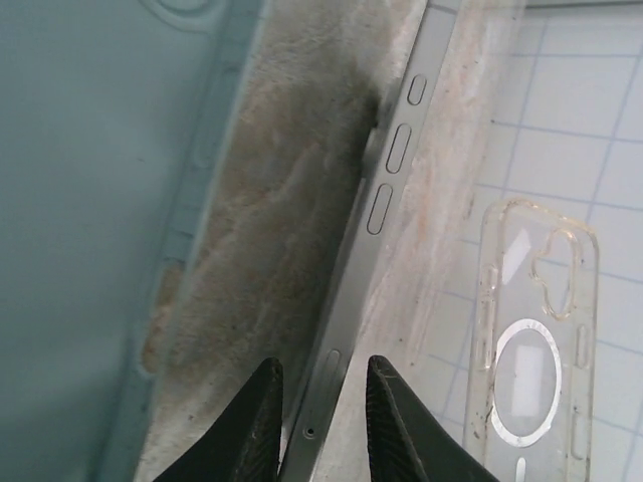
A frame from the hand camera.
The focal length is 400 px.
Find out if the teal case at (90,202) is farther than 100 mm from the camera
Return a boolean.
false

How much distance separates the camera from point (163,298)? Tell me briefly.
About 84 mm.

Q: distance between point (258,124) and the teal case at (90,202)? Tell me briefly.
Looks like 45 mm.

